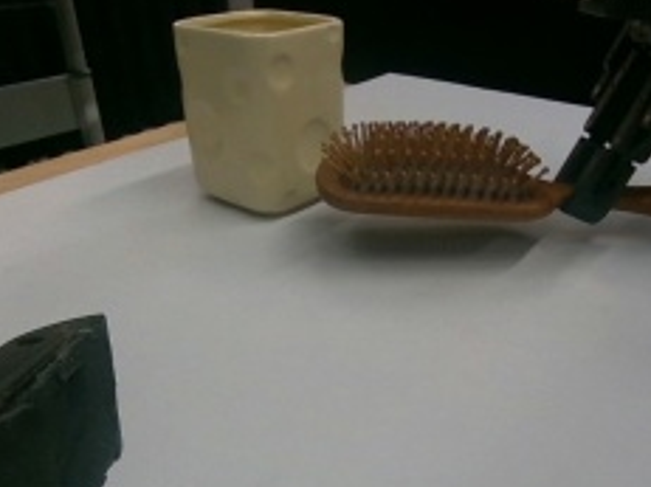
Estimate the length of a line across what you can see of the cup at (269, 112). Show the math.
Actual size: about 9.8 cm
Edge pixels: (184, 112), (342, 112)
Size in pixels = 342 - 184 = 158 px
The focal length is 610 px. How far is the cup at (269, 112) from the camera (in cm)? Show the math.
Depth = focal length * actual size / size in pixels = 610 * 9.8 / 158 = 37.8 cm
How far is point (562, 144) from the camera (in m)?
0.522
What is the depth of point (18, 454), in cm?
6.8
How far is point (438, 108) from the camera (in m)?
0.611
